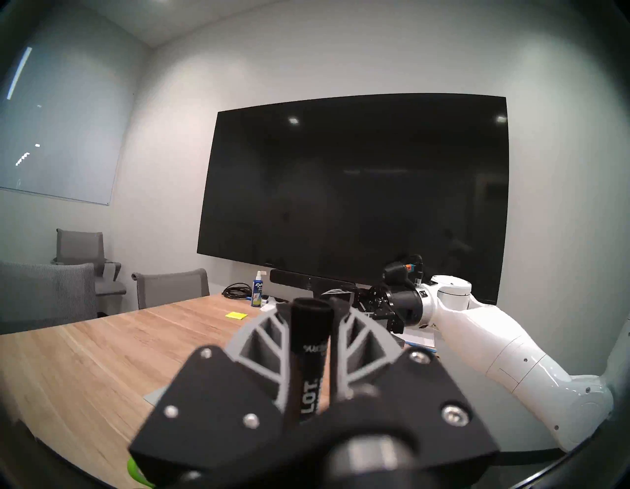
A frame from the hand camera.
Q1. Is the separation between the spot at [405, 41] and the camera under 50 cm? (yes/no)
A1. no

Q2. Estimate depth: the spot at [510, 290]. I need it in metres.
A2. 0.998 m

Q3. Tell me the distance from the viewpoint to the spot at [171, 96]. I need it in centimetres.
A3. 187.5 cm

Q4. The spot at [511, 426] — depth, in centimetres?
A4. 95.9 cm

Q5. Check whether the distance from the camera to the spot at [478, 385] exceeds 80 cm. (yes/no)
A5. yes

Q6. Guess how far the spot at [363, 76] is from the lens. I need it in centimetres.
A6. 130.9 cm

